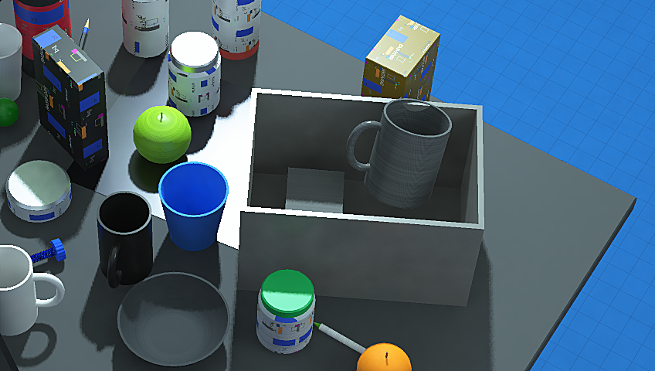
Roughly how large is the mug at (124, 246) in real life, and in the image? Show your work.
Physical size ≈ 12.6 cm
Edge pixels: (123, 191), (126, 284)
Size in pixels = √((126 − 123)² + (284 − 191)²) = 93 px
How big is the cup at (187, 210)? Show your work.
Physical size ≈ 11.4 cm
Edge pixels: (177, 246), (201, 162)
Size in pixels = √((201 − 177)² + (246 − 162)²) = 87 px
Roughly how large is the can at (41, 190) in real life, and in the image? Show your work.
Physical size ≈ 8.3 cm
Edge pixels: (7, 195), (70, 187)
Size in pixels = √((70 − 7)² + (195 − 187)²) = 64 px
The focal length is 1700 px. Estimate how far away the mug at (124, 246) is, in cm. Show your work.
Depth = focal length × physical size ÷ size in pixels = 1700 × 12.6 ÷ 93 = 230.3 cm
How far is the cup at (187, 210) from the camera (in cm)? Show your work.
Depth = focal length × physical size ÷ size in pixels = 1700 × 11.4 ÷ 87 = 222.8 cm
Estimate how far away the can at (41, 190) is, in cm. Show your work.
Depth = focal length × physical size ÷ size in pixels = 1700 × 8.3 ÷ 64 = 220.5 cm
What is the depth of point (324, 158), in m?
2.30
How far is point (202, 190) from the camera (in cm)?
225.1
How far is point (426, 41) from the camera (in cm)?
227.9
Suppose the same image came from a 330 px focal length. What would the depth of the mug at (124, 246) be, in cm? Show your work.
Depth = focal length × physical size ÷ size in pixels = 330 × 12.6 ÷ 93 = 44.7 cm
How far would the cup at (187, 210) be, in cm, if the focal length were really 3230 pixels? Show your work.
Depth = focal length × physical size ÷ size in pixels = 3230 × 11.4 ÷ 87 = 423.2 cm
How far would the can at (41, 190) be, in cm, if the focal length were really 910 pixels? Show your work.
Depth = focal length × physical size ÷ size in pixels = 910 × 8.3 ÷ 64 = 118.0 cm
